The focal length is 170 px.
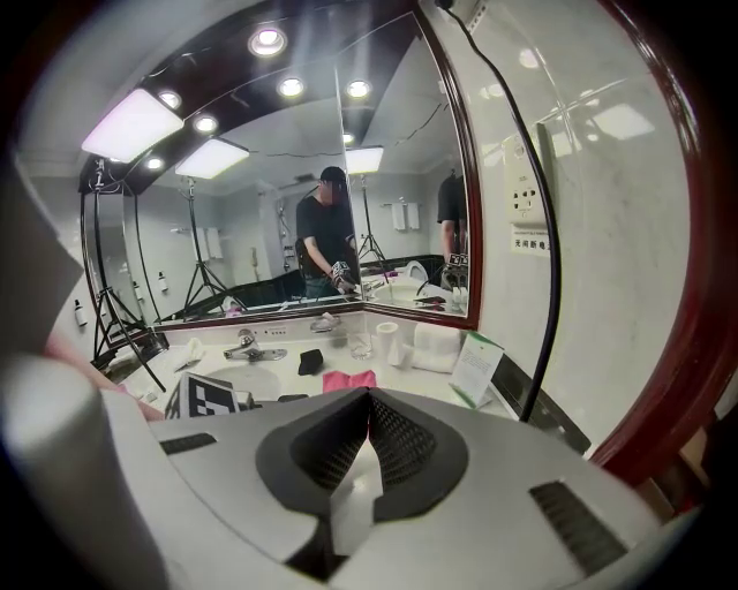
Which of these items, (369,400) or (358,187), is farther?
(358,187)

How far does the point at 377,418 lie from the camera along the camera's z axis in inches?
3.52

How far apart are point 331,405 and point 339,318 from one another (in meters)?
0.565

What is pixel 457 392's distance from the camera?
0.342m

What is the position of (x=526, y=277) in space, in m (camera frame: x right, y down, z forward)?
(0.260, -0.036, 0.231)

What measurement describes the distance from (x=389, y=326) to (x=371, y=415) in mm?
407

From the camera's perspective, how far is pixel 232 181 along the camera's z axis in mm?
1299

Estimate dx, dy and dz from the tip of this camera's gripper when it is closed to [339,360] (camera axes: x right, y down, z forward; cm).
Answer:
(-9.2, 14.3, 42.3)

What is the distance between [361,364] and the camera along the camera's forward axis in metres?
0.498

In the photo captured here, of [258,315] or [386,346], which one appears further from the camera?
[258,315]

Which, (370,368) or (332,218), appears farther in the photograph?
(332,218)

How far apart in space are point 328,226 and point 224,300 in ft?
5.590

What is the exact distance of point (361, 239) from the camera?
0.564 metres

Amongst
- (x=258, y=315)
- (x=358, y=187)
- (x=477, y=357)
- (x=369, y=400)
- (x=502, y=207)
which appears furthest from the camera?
(x=258, y=315)

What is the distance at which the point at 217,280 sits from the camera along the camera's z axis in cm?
90.1

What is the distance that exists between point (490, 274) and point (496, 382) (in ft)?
0.799

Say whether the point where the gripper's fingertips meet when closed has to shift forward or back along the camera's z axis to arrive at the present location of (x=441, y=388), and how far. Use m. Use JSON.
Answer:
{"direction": "forward", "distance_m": 0.260}

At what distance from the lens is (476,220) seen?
0.327 metres

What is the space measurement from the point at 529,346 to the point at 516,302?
8.2 centimetres

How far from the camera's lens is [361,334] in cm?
65.4

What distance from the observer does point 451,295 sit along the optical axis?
0.433 metres

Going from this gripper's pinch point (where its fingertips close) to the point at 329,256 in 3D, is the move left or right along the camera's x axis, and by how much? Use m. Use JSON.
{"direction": "left", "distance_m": 0.140}

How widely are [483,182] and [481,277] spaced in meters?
0.207

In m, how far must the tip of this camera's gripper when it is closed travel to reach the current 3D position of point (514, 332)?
0.325

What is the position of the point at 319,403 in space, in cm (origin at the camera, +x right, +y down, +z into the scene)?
(-2.6, 5.4, 7.9)

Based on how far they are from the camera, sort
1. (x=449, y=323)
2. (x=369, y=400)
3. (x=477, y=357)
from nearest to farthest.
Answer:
(x=369, y=400), (x=477, y=357), (x=449, y=323)

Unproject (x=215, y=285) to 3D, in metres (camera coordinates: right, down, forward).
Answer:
(-1.073, -0.093, 0.956)
